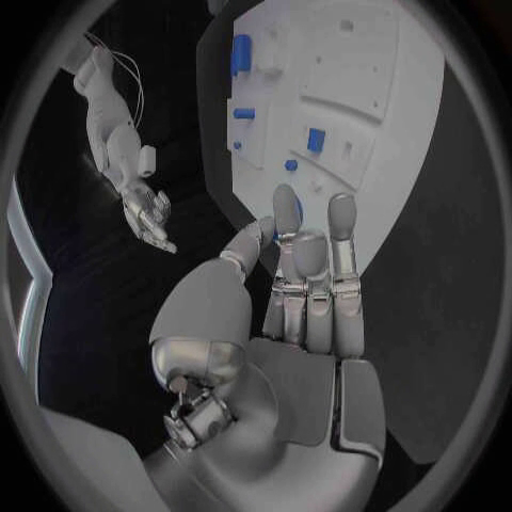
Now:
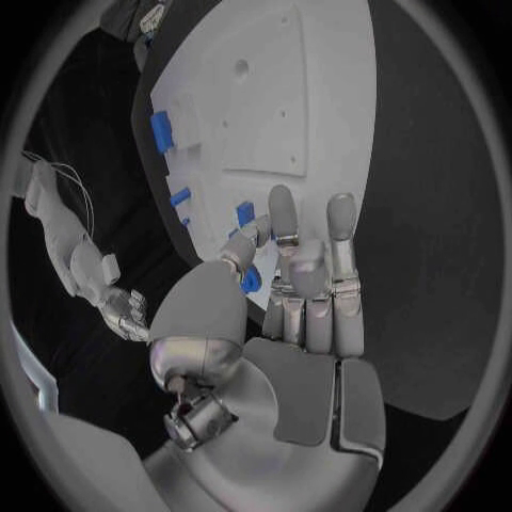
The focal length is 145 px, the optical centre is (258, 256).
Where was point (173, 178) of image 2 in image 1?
[237, 100]
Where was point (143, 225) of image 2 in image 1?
[178, 156]
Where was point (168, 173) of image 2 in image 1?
[230, 96]
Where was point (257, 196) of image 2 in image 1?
[330, 128]
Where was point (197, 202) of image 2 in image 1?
[259, 125]
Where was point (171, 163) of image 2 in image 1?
[238, 86]
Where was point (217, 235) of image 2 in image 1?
[268, 164]
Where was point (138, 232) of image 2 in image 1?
[171, 160]
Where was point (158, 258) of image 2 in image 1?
[183, 193]
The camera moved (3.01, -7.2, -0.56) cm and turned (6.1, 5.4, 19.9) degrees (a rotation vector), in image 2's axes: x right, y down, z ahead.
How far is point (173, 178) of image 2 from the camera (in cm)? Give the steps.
In image 1: (237, 100)
Lens distortion: too large to triangulate
Depth ≈ 25.8 cm
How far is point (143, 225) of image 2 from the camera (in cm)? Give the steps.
In image 1: (178, 156)
Lens distortion: too large to triangulate
Depth ≈ 91.9 cm
